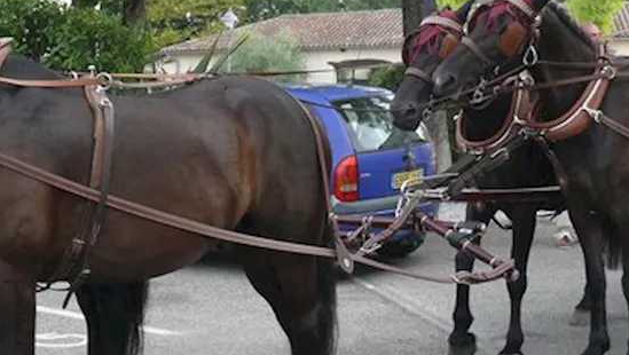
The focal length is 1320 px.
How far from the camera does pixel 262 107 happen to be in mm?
6154

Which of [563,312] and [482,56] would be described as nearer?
[482,56]

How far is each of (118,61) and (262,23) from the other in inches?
1536

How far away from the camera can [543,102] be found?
291 inches

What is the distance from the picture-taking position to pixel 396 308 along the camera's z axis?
10.0 metres

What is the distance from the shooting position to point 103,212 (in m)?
5.58

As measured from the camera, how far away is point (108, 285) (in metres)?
6.52

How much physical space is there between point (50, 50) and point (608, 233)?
772cm

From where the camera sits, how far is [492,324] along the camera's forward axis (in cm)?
910

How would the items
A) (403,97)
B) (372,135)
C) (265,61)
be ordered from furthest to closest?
(265,61)
(372,135)
(403,97)

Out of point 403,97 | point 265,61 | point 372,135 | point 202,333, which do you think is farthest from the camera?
point 265,61

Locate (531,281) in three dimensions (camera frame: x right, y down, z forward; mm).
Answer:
(1774, 849, 10798)

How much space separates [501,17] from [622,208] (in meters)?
1.32

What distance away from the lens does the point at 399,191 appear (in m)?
11.0

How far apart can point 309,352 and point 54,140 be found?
1649 millimetres

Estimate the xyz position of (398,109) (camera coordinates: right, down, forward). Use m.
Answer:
(0.43, -0.35, 6.80)

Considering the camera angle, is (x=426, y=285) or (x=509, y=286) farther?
(x=426, y=285)

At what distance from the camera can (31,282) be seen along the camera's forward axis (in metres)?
5.48

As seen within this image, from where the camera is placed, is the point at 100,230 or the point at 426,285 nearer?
the point at 100,230

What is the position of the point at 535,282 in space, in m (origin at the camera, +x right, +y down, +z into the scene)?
(1.80, 0.85, 10.74)

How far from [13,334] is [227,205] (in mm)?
1112

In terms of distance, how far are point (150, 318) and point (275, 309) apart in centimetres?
333

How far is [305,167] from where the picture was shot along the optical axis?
6.19m
